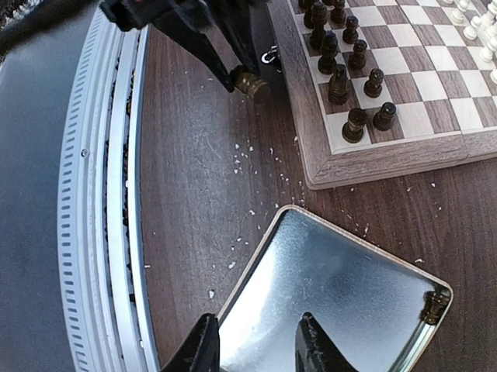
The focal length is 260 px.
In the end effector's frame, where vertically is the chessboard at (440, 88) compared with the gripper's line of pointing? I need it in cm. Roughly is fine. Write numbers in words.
Up by nine centimetres.
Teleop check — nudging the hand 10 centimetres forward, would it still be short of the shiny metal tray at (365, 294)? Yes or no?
No.
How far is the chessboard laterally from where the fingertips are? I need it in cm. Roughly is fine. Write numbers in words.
Right by seventeen centimetres.
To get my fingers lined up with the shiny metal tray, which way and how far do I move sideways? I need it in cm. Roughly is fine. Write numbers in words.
Right by nine centimetres.
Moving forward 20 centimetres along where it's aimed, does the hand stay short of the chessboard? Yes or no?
No.
